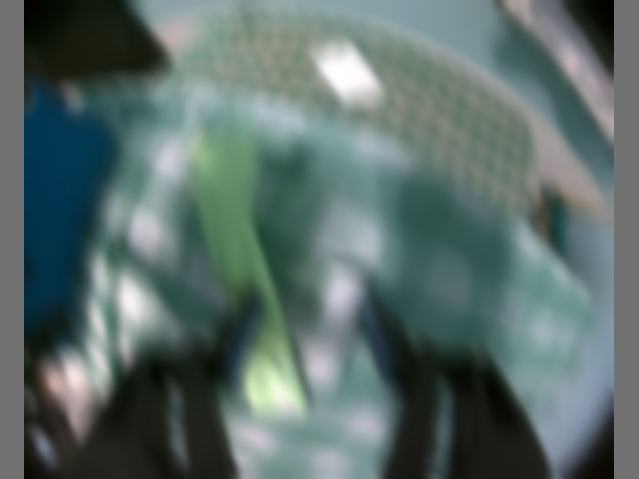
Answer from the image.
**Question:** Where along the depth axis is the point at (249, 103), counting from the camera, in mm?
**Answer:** 130

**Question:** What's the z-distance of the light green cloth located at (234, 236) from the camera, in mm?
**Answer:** 118

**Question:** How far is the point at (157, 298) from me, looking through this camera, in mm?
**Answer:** 135

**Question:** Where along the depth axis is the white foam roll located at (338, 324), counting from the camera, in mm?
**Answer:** 115

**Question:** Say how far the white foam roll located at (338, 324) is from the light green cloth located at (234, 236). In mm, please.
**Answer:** 73

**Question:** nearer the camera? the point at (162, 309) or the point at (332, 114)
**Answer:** point at (162, 309)

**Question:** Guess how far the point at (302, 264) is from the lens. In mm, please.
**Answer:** 128

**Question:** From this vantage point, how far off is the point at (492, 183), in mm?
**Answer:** 423

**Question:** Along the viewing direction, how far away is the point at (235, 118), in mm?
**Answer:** 131

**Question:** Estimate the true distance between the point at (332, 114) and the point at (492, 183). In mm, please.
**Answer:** 431

